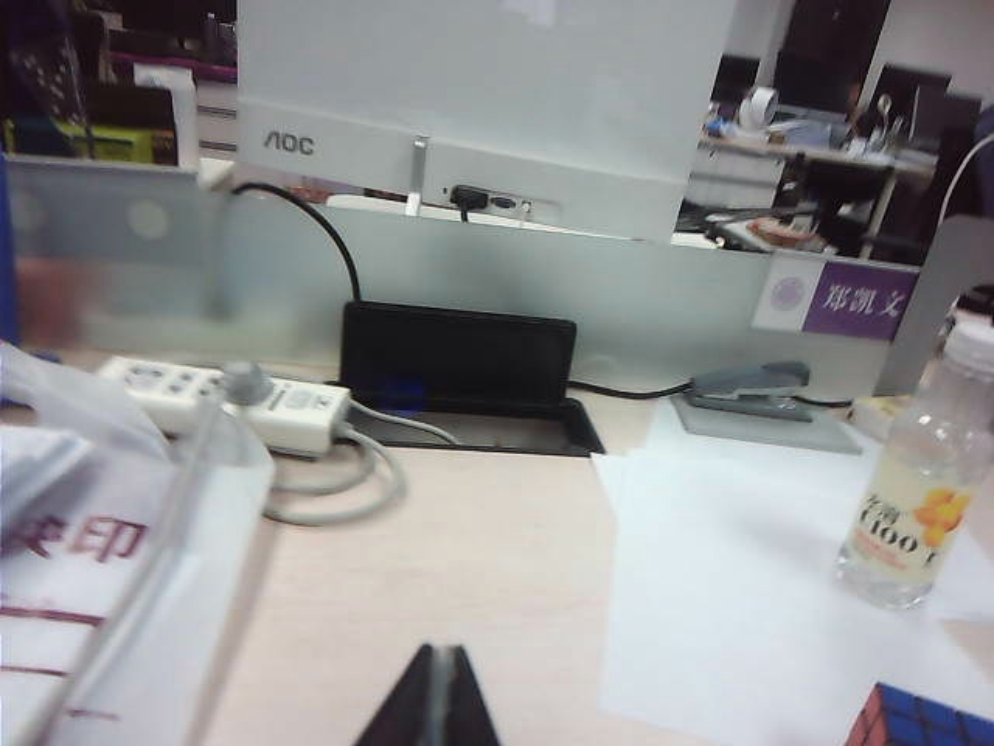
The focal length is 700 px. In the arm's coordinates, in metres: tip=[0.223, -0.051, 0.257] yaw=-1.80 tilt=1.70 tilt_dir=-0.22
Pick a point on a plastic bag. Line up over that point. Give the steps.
Plastic bag: pixel (93, 575)
Spot straight below the gripper: below the picture
Error right in the picture ≈ -0.193 m
Error up in the picture ≈ 0.236 m
Picture right, in the arm's axes = (cos(yaw), sin(yaw)) = (cos(-1.80), sin(-1.80)) = (-0.227, -0.974)
Picture up, in the arm's axes = (-sin(yaw), cos(yaw)) = (0.974, -0.227)
Move = error right · picture right + error up · picture up = -0.193 · (-0.227, -0.974) + 0.236 · (0.974, -0.227) = (0.274, 0.134) m
New position = tip + move = (0.223, -0.051) + (0.274, 0.134) = (0.497, 0.083) m
Distance to move = √(0.274² + 0.134²) = 0.305 m
Lined up before the move (within 0.02 m)? 0.305 ≥ 0.02, so no
